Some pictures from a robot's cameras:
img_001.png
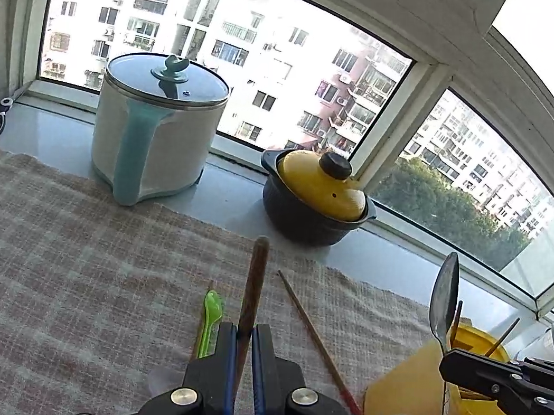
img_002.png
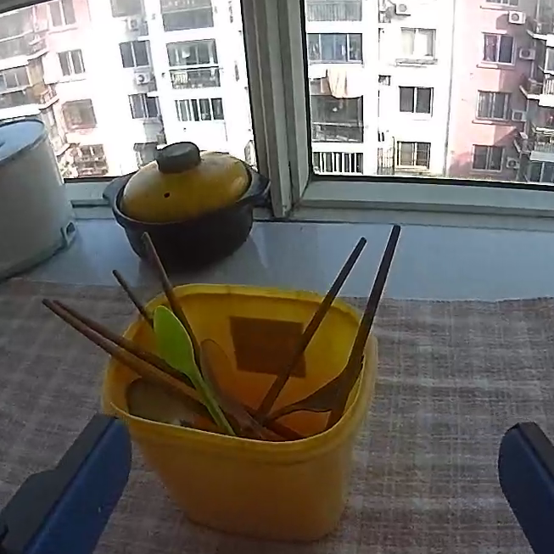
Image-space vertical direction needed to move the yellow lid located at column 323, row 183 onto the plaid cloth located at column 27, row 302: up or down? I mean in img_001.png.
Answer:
down
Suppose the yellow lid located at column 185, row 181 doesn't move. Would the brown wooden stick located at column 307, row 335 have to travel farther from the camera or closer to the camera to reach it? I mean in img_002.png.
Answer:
farther
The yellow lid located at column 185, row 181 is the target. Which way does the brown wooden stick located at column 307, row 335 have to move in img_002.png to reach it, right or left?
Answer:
left
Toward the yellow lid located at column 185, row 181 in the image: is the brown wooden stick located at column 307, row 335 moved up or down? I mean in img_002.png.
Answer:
up
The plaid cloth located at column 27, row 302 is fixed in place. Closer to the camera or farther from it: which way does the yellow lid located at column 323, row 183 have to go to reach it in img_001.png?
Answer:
closer
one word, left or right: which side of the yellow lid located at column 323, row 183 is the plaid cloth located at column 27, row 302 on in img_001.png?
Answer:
left
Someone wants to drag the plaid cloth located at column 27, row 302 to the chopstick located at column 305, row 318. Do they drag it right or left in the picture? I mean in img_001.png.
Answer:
right
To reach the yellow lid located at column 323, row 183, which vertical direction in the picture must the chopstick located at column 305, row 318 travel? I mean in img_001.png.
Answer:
up
